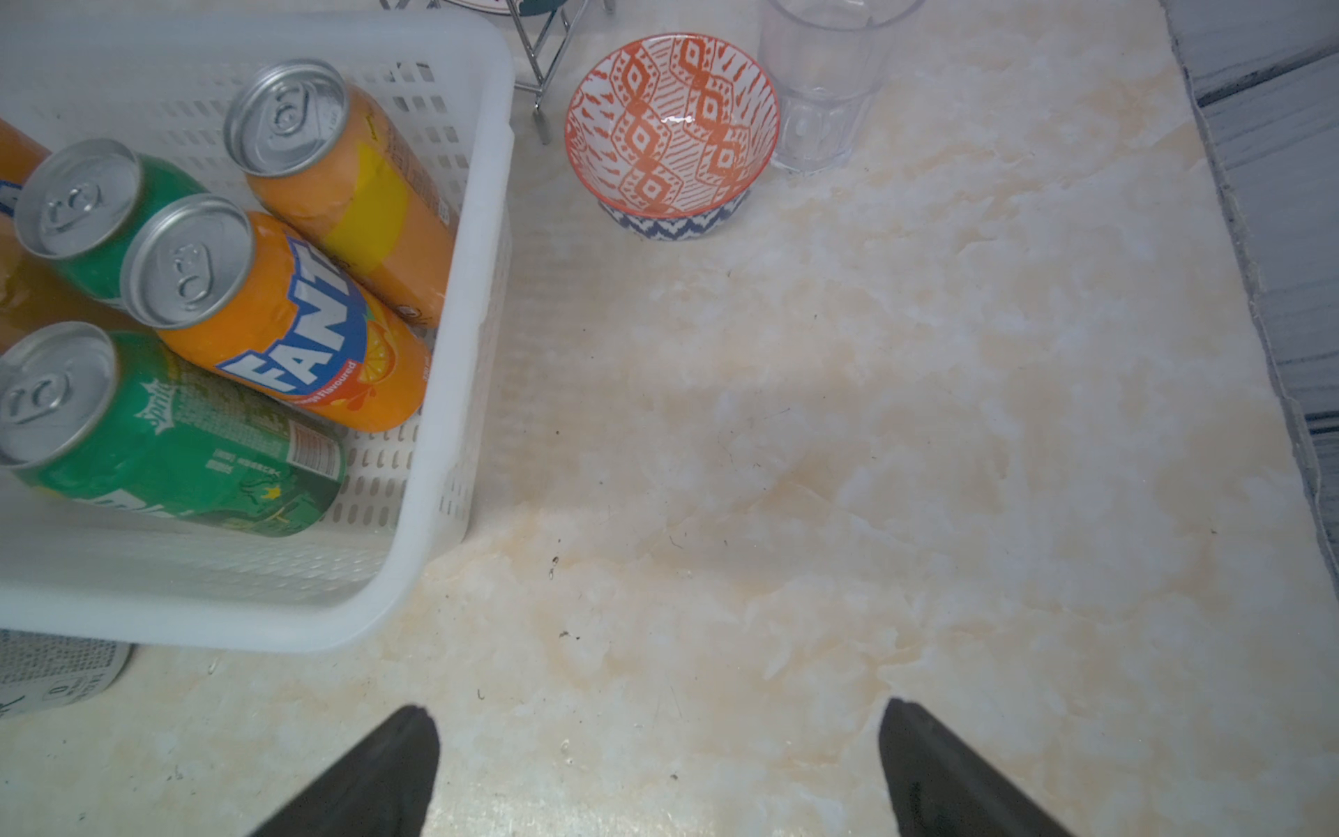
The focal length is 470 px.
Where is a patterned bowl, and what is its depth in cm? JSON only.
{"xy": [676, 111], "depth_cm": 29.2}
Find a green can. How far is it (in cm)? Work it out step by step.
Pixel: (127, 431)
Edge pixels: (153, 515), (182, 360)
Size in the image = sqrt((182 - 153)^2 + (515 - 360)^2) = 158 px
Physical size ≈ 6.1 cm
Depth = focal length * physical size / size in the image = 470 * 6.1 / 158 = 18.1 cm
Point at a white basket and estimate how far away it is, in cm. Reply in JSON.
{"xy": [160, 97], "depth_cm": 26.0}
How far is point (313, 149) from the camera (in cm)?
18.2
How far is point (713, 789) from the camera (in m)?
0.223
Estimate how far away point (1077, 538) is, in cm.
23.6
